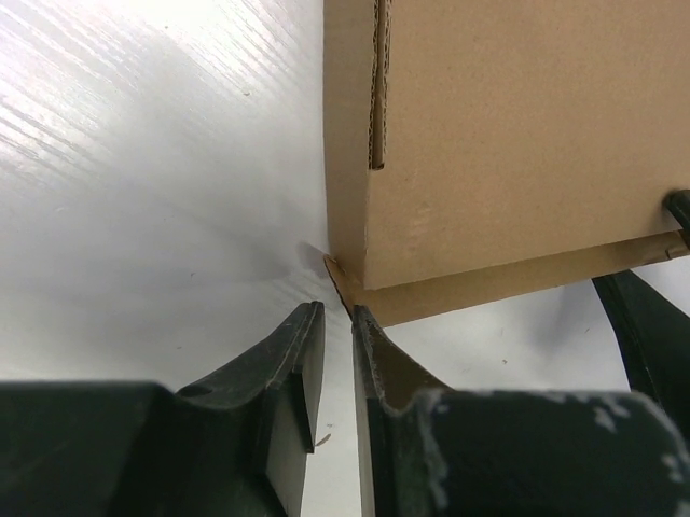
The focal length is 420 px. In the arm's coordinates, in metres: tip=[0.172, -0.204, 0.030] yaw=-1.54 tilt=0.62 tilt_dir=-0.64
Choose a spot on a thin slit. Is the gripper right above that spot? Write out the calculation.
Thin slit: at (377, 86)
Where the gripper would land: (315, 281)
Error right in the picture: about 0.005 m
Error up in the picture: about 0.073 m
Picture right, in the arm's axes = (cos(yaw), sin(yaw)) = (cos(-1.54), sin(-1.54)) = (0.031, -1.000)
Picture up, in the arm's axes = (-sin(yaw), cos(yaw)) = (1.000, 0.031)
Move = error right * picture right + error up * picture up = 0.005 * (0.031, -1.000) + 0.073 * (1.000, 0.031) = (0.073, -0.003) m
Goal = tip + move = (0.172, -0.204) + (0.073, -0.003) = (0.245, -0.207) m
Distance to move = sqrt(0.073^2 + (-0.003)^2) = 0.073 m
Lined up (within 0.02 m)? 0.073 >= 0.02, so no
